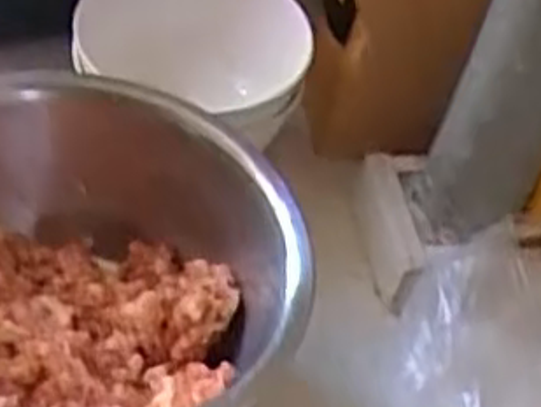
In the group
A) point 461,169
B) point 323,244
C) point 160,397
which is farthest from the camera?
point 323,244

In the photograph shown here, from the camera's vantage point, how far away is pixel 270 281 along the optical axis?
1.790ft

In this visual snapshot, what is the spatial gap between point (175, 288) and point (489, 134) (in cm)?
17.8

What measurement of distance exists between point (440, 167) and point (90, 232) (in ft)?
0.645

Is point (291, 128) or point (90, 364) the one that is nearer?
point (90, 364)

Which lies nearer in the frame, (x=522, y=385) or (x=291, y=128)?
(x=522, y=385)

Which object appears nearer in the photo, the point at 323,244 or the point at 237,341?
the point at 237,341

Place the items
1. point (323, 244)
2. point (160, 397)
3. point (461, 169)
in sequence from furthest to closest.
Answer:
point (323, 244), point (461, 169), point (160, 397)

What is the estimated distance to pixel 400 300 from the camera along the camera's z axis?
24.57 inches

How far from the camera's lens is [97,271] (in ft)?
1.940

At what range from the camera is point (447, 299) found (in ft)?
1.939

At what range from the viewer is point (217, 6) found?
0.660 meters

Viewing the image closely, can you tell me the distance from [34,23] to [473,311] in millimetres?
301

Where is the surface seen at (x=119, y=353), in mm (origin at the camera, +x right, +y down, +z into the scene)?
(-78, 77, 570)

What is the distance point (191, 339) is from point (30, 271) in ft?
0.318

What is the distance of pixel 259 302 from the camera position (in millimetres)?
550

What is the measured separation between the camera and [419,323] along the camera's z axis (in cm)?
59.4

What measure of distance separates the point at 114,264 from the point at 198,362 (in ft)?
0.297

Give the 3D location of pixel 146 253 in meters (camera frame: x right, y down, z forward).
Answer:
(-0.068, 0.027, 0.602)

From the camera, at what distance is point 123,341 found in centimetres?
56.8

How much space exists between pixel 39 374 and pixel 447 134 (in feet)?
0.794

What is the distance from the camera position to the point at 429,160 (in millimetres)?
617

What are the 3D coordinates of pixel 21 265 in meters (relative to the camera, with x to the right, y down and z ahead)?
(-0.133, 0.033, 0.588)
